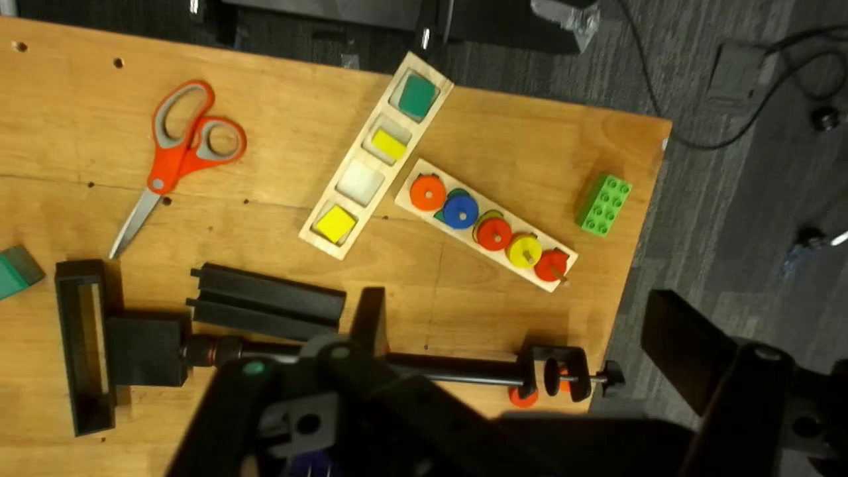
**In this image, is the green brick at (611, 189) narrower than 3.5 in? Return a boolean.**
true

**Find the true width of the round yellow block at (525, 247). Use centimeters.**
3.6 cm or so.

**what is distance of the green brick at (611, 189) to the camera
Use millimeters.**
The green brick at (611, 189) sits about 520 mm away.

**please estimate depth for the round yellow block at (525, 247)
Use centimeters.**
I'd say 52.5 cm.

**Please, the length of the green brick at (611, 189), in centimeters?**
It's about 6.5 cm long.

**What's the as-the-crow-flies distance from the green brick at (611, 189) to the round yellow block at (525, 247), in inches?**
Estimated: 4.3 in.

